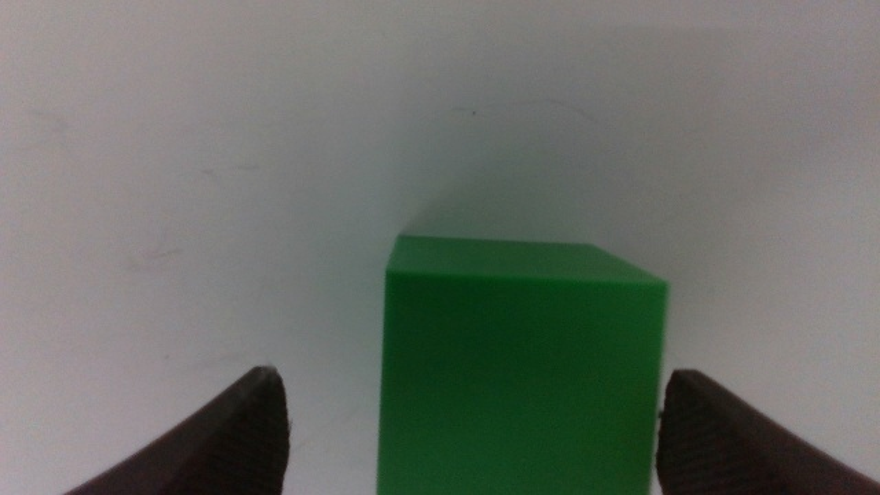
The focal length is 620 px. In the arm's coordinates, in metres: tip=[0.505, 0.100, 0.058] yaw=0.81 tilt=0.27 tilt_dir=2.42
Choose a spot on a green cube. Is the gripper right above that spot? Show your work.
Green cube: at (523, 365)
Where the gripper would land: (474, 411)
Gap right in the picture ~ 0.009 m
Gap up in the picture ~ 0.010 m
Picture right, in the arm's axes = (cos(yaw), sin(yaw)) = (cos(0.81), sin(0.81)) = (0.689, 0.724)
Picture up, in the arm's axes = (-sin(yaw), cos(yaw)) = (-0.724, 0.689)
Move = gap right * picture right + gap up * picture up = 0.009 * (0.689, 0.724) + 0.010 * (-0.724, 0.689) = (-0.001, 0.013) m
New position = tip + move = (0.505, 0.100) + (-0.001, 0.013) = (0.504, 0.113) m
Length of the move = sqrt((-0.001)**2 + 0.013**2) = 0.013 m
Lined up (within 0.02 m)? 0.013 < 0.02, so yes
